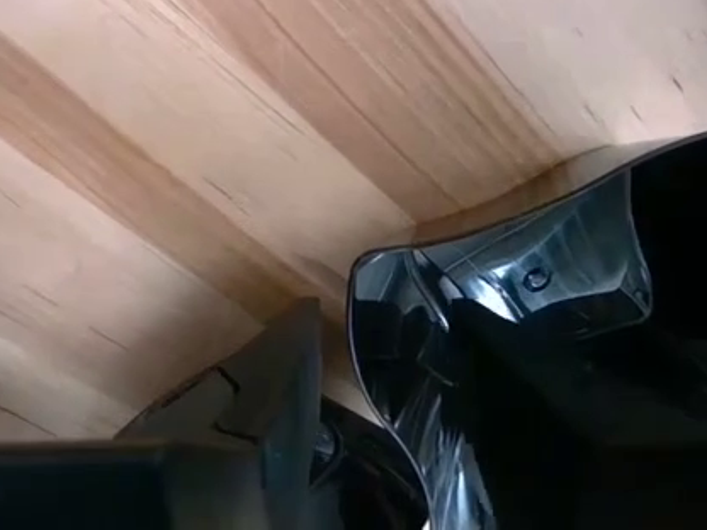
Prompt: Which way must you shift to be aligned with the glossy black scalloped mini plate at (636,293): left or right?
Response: Right.

